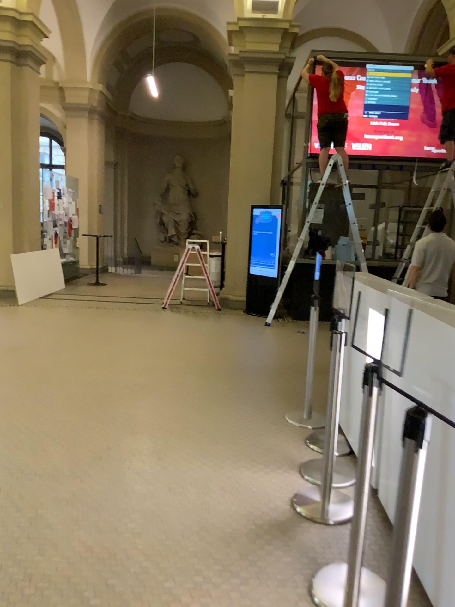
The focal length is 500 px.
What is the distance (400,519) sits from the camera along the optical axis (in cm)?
151

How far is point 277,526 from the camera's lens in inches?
99.3

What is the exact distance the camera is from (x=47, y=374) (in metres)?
4.66

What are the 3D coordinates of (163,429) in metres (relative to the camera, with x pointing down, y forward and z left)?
(0.91, 3.60, 0.46)

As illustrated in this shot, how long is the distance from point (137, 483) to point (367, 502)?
126 centimetres

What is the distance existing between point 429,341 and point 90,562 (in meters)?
1.72

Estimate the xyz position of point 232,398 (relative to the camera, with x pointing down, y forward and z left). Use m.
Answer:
(0.83, 4.30, -0.03)

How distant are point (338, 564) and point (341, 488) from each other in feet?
2.68

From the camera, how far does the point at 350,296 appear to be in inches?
124

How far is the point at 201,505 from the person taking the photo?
2.67 meters

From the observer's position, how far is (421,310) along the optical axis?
1.87 m

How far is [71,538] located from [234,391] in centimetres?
229

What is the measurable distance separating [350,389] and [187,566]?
1744mm

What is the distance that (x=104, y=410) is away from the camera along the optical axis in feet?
12.8

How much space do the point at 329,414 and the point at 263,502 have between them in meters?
1.02

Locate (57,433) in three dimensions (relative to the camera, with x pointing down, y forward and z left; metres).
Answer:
(0.91, 3.45, 1.18)

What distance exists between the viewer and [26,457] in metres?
3.11

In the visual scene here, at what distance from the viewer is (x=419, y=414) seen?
1463 millimetres
